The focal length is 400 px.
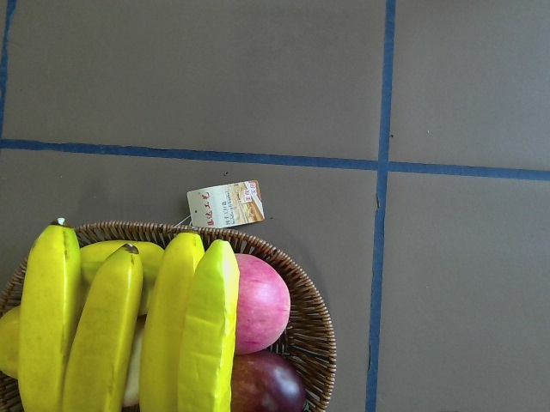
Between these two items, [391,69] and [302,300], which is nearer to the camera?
[302,300]

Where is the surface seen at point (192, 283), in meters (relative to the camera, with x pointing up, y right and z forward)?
(-0.060, -0.064, 0.300)

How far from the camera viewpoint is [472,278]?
39.7cm

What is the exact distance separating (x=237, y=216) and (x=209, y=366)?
15.7 centimetres

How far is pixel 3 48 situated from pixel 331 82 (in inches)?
13.59

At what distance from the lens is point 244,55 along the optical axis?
0.412 meters

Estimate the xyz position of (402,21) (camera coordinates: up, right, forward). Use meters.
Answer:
(0.191, 0.131, 0.412)

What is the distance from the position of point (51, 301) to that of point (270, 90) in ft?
0.899

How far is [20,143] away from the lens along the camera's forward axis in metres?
0.409

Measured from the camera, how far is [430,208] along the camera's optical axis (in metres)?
0.401

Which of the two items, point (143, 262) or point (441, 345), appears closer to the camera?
point (143, 262)

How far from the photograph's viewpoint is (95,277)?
0.985ft

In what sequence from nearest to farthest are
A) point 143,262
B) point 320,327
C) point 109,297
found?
point 109,297 < point 143,262 < point 320,327

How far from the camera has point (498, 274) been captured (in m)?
0.397

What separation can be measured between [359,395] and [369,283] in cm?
11.0

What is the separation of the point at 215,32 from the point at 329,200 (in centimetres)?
21.1

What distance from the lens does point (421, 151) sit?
404 millimetres

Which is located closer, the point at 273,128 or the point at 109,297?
the point at 109,297

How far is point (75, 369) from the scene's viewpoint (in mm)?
285

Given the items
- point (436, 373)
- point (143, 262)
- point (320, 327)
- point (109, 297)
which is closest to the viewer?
point (109, 297)

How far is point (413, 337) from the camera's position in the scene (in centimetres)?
39.5

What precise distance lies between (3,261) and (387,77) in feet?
1.427

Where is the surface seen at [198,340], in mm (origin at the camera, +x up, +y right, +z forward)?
(-95, -55, 278)
